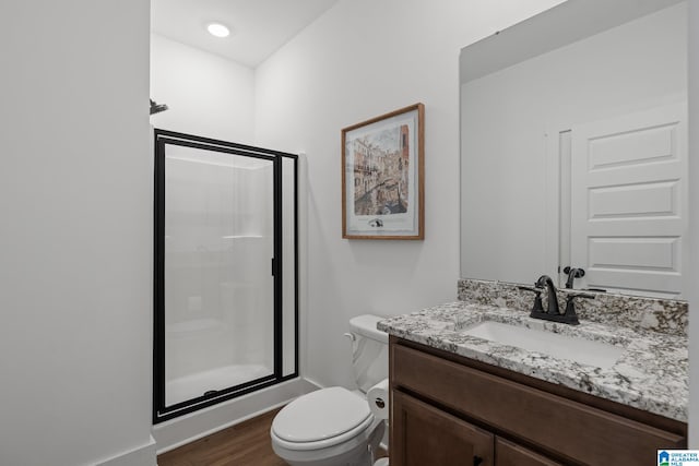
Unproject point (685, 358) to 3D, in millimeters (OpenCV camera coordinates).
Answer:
(853, 319, 918)

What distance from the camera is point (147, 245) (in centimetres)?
178

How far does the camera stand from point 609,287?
1.22 m

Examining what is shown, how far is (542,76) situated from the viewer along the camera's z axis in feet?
4.56

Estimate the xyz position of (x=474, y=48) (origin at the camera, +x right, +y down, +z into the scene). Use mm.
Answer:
(534, -788, 1543)

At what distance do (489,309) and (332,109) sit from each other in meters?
1.51

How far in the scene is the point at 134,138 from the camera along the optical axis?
1.73m

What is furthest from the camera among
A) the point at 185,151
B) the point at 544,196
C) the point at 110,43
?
the point at 185,151

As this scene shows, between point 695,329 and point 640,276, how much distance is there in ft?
3.08

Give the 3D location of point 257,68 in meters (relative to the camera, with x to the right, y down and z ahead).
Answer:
(-0.78, -1.39, 3.04)

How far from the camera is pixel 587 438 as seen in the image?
81 cm

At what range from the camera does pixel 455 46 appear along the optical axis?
161 centimetres

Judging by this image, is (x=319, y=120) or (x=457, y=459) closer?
(x=457, y=459)

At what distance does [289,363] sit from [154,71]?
7.47 feet

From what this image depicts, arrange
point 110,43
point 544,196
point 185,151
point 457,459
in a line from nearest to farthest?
1. point 457,459
2. point 544,196
3. point 110,43
4. point 185,151

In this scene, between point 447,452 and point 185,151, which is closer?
point 447,452

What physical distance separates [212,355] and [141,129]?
54.9 inches

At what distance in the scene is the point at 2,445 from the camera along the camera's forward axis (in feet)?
4.72

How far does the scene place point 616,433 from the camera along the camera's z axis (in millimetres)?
776

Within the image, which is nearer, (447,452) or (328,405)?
(447,452)

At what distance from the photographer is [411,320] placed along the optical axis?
1291 mm

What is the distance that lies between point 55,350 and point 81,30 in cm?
140

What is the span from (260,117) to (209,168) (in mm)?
992
